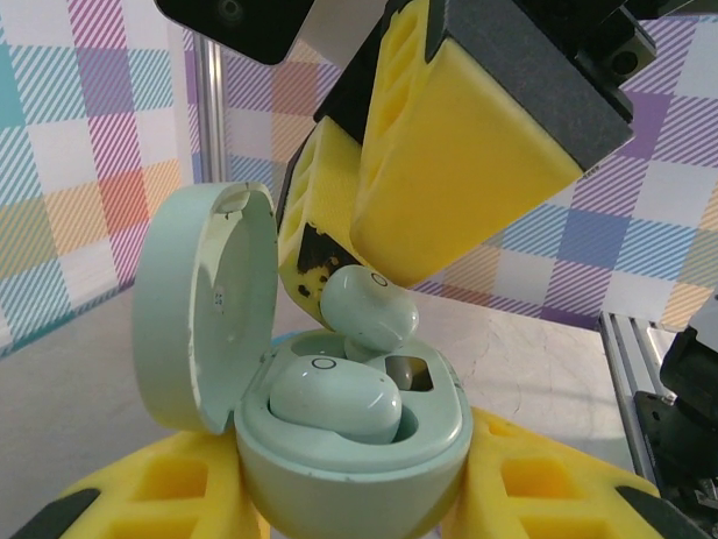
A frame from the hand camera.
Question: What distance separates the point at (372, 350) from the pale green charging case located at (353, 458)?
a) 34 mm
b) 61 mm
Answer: a)

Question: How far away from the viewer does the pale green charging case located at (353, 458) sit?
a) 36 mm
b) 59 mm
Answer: b)

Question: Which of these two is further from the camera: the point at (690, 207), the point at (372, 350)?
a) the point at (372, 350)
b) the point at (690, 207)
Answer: b)

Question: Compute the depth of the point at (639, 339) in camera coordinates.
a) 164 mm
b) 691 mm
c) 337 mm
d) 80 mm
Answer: b)

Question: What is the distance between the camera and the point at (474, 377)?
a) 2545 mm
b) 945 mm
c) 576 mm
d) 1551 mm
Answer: c)

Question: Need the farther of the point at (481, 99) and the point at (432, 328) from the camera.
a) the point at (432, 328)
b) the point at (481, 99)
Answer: a)

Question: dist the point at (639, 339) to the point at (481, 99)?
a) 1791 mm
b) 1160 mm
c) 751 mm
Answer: c)

